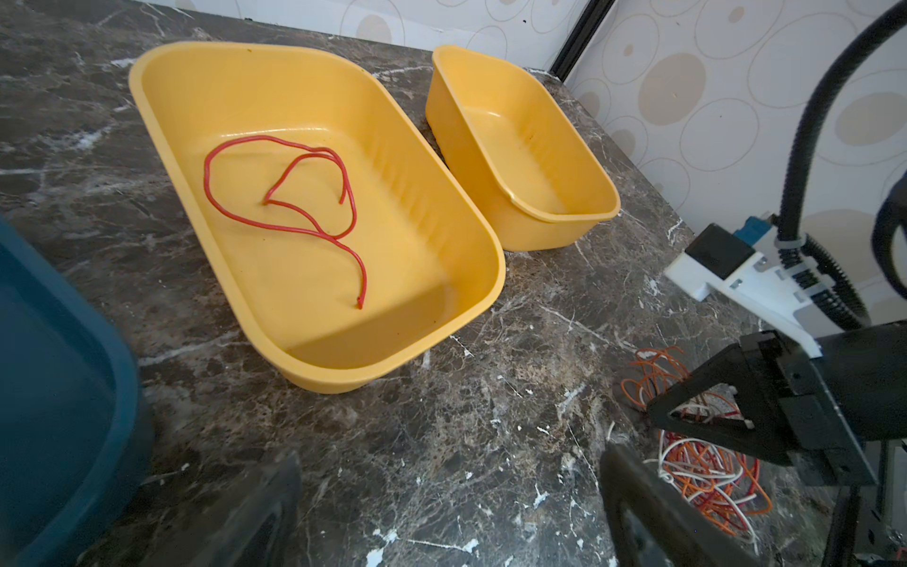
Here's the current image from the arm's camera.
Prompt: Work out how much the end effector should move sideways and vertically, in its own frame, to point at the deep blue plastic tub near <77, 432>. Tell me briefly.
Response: You'd move 169 mm to the left and 34 mm down.

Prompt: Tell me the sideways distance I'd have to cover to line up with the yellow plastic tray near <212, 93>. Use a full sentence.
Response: In the left-right direction, the yellow plastic tray near <212, 93> is displaced from the claw by 168 mm to the left.

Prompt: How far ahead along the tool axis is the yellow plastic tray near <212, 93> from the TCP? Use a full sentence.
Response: Moving straight along its axis, the tool tip reaches the level of the yellow plastic tray near <212, 93> after 202 mm.

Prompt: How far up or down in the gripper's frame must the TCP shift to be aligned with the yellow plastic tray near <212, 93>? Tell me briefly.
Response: Move the gripper 100 mm up.

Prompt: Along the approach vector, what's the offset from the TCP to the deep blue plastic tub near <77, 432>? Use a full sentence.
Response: Along the gripper's pointing direction, the deep blue plastic tub near <77, 432> lies ahead of the fingertips by 41 mm.

